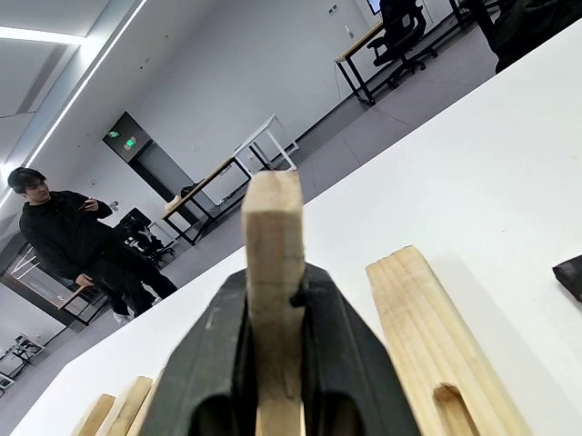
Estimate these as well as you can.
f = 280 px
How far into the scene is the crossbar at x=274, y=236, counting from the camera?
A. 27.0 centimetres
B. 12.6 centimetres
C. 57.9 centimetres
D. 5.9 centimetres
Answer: D
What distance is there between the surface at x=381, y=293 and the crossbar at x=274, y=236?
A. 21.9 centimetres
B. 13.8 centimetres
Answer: B
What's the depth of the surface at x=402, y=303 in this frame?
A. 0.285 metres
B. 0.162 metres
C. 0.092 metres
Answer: B
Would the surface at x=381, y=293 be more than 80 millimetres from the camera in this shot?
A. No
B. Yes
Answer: B
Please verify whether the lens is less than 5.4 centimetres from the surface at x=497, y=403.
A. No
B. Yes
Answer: A
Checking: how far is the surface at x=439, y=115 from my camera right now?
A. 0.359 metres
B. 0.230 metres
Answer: A
